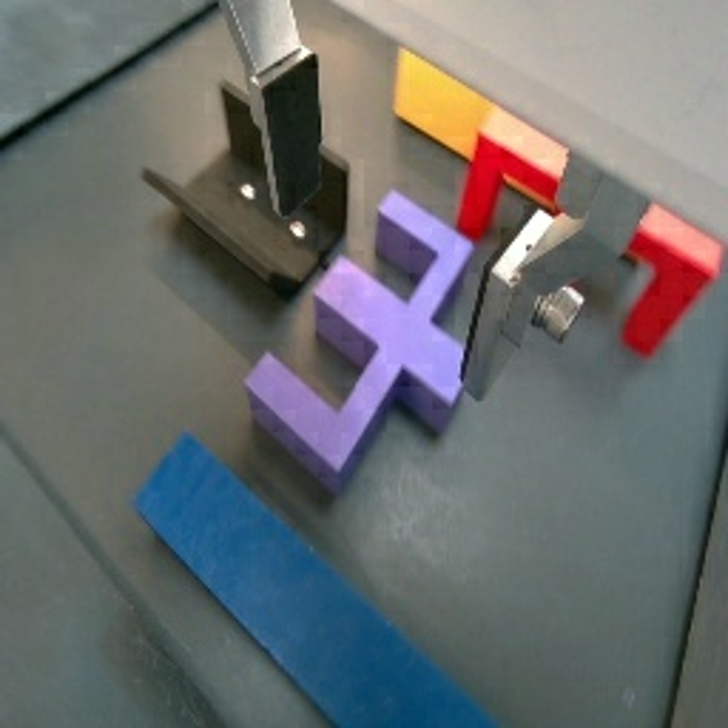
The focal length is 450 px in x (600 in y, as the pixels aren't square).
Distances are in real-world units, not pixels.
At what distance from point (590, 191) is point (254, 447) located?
22.1cm

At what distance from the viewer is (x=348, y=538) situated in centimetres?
24.8

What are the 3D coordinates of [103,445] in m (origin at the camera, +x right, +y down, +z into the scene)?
(-0.151, 0.037, 0.263)

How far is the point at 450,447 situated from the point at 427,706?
4.61 inches

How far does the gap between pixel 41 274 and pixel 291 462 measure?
21.4 centimetres

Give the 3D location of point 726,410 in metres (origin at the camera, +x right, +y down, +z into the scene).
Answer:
(0.249, 0.024, 0.295)

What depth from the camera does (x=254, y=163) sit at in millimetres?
359

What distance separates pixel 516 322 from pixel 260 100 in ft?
0.32

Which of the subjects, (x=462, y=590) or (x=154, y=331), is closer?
(x=462, y=590)

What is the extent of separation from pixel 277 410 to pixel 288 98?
13.2cm

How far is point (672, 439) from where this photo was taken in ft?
0.93

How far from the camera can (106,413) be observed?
27.2cm

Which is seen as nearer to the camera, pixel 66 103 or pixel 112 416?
pixel 112 416

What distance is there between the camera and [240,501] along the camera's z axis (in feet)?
0.71

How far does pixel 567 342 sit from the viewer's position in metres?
0.31

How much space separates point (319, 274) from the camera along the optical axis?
12.88 inches

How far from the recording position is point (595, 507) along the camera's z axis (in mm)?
262

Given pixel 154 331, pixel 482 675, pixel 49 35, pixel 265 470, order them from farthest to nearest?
pixel 49 35, pixel 154 331, pixel 265 470, pixel 482 675

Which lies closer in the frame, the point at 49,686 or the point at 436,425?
the point at 49,686

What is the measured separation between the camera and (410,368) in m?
0.26

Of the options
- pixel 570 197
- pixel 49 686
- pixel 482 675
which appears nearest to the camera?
pixel 570 197

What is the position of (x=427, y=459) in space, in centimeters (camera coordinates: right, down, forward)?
(4.4, 4.4, 27.0)

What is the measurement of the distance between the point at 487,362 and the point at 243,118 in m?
0.28
